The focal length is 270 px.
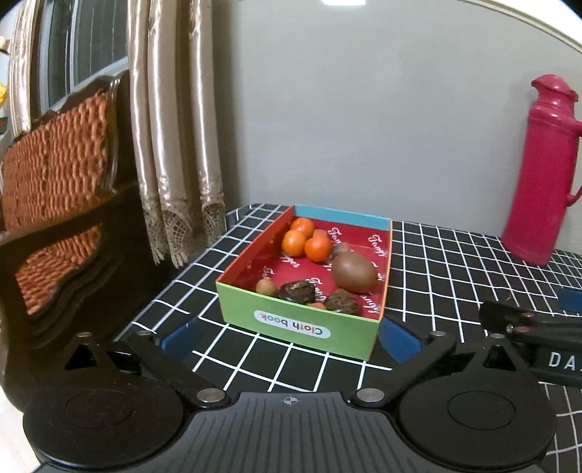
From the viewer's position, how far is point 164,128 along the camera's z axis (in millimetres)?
494

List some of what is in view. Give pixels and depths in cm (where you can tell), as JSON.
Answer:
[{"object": "tall pink thermos", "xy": [545, 167]}, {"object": "orange cushion", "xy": [54, 204]}, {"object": "cardboard box", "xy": [294, 326], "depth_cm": 25.4}, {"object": "small brown fruit", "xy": [265, 287]}, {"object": "brown kiwi", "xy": [353, 271], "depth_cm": 32.2}]

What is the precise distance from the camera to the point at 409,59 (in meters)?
0.41

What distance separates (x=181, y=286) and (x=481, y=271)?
475mm

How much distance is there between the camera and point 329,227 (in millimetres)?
452

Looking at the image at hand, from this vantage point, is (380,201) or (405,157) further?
(380,201)

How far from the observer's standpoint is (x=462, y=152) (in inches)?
18.22

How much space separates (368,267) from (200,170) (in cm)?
45.6

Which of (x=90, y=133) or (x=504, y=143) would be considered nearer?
(x=504, y=143)

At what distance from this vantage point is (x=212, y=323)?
298 mm

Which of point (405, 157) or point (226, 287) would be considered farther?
point (405, 157)

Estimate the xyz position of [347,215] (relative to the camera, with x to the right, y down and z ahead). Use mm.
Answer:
(93, -57, 432)

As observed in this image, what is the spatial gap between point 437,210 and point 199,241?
577 mm

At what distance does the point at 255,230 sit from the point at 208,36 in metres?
0.46

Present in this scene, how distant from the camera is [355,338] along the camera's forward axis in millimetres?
238

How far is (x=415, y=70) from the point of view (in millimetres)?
419

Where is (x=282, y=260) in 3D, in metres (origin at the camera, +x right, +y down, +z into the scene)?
(-0.013, 0.015, 0.410)

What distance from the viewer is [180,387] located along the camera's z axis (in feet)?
0.20
